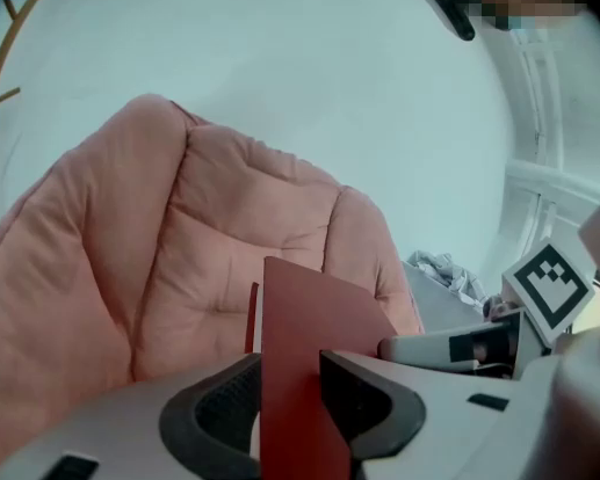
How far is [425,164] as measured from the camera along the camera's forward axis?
614 millimetres

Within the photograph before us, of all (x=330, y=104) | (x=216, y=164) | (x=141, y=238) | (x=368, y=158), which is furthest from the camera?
(x=368, y=158)

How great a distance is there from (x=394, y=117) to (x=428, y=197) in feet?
1.219

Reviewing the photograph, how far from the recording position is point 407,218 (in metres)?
0.661

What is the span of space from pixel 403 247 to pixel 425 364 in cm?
70.2

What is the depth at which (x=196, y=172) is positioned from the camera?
26.6 cm

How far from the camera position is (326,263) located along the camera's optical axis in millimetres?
403

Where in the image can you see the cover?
(302,417)

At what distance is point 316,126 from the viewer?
43.5 cm

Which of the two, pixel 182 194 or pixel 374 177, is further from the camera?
pixel 374 177

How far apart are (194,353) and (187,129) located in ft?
1.290

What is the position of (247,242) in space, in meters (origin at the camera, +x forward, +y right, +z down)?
(0.336, -0.103, 0.005)

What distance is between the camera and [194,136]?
0.892ft

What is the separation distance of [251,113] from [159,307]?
1.471ft

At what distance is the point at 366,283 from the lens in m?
0.353

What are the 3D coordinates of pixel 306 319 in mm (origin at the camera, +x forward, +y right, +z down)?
(129, 6, 63)

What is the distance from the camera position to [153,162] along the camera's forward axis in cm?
20.4

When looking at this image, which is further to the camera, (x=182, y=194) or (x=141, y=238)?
(x=182, y=194)
